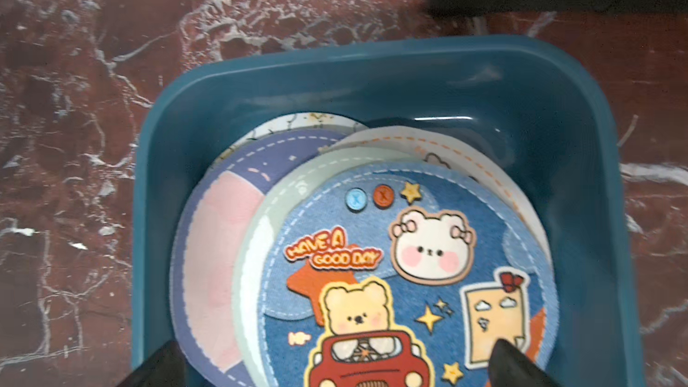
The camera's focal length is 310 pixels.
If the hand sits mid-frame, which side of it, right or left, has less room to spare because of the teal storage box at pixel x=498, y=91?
Right
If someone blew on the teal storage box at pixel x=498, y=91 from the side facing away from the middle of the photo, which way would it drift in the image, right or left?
Left
